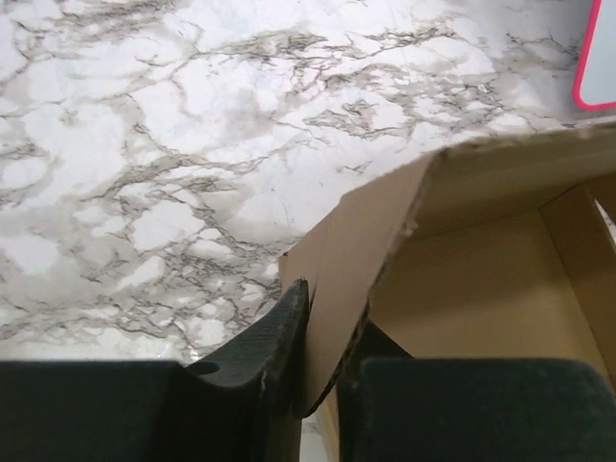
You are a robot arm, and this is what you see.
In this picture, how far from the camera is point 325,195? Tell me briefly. I'd estimate 376 millimeters.
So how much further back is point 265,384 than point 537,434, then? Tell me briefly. Point 265,384 is farther by 36 millimeters.
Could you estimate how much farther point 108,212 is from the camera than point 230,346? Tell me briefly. 272 millimeters.
